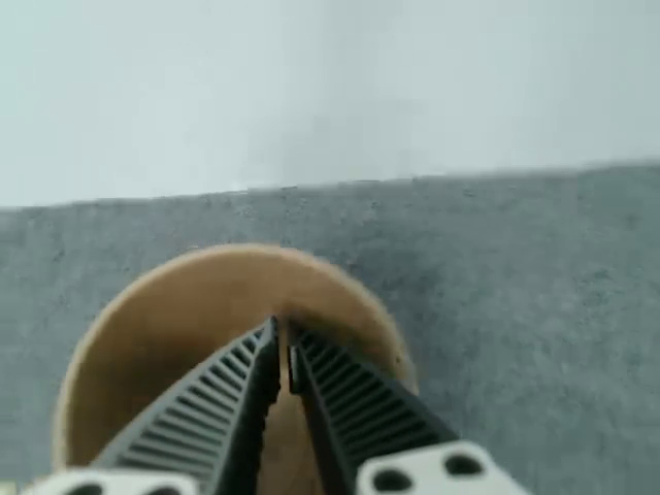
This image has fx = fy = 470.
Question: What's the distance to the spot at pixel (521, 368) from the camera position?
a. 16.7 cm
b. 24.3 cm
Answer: b.

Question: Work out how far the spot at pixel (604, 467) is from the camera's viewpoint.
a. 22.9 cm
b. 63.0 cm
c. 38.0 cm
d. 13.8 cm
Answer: a.

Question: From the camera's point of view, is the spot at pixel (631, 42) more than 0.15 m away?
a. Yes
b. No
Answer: a.

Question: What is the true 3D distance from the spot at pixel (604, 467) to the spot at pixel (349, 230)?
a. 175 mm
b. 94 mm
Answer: a.

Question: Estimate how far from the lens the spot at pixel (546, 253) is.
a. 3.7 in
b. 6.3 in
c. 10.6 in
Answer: c.

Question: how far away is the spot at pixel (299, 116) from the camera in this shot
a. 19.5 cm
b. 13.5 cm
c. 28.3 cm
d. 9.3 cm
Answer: c.

